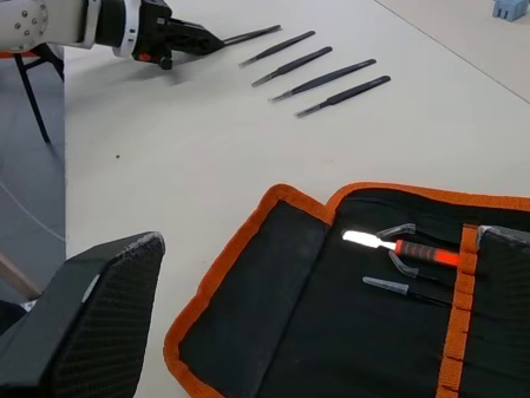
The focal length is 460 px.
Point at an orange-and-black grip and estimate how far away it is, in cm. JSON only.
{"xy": [407, 249], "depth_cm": 26.2}
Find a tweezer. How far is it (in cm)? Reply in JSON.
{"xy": [305, 60], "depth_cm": 46.5}
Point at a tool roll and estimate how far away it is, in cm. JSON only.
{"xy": [283, 338], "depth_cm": 23.6}
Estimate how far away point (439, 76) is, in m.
0.420
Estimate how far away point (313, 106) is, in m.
0.403
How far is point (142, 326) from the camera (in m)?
0.089
